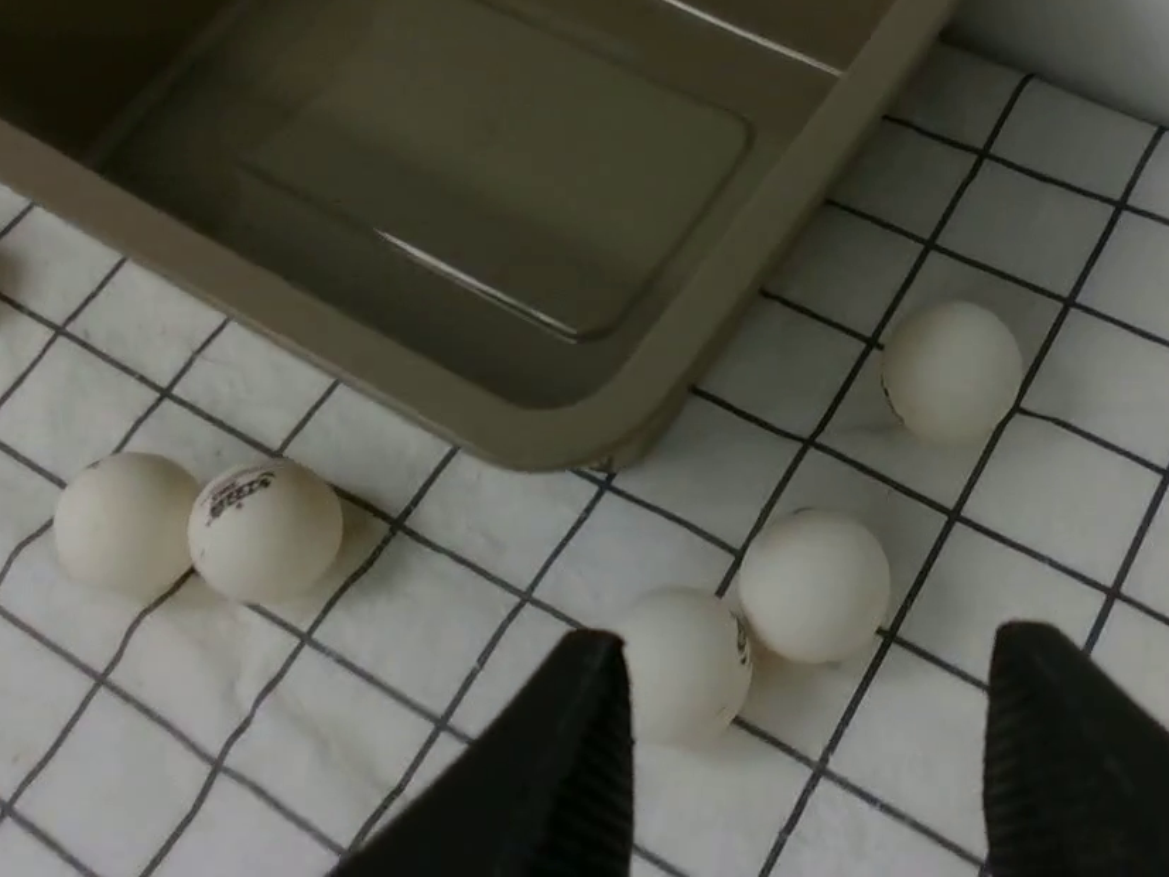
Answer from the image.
From this photo, how wide is the table tennis ball at (952, 365)? (Unit: centimetres) No need to be exact. Return JSON.
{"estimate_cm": 4}
distance camera the table tennis ball at (952, 365)
(Unit: centimetres) No need to be exact. Return JSON.
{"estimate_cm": 36}
